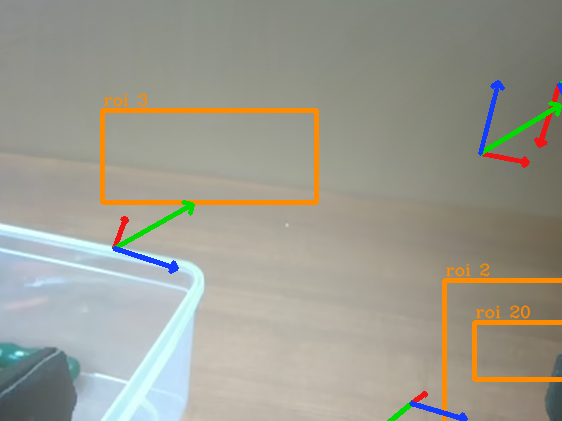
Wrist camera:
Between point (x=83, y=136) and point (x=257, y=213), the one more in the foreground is point (x=257, y=213).
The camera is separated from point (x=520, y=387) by 35.3 cm.
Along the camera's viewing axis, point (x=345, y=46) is 55.7 cm out.
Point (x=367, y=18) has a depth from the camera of 53.9 cm.
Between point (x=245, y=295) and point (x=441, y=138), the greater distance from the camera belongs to point (x=441, y=138).
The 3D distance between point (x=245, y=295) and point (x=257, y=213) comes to 15.5 cm.
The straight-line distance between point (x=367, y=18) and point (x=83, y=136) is 39.4 cm.
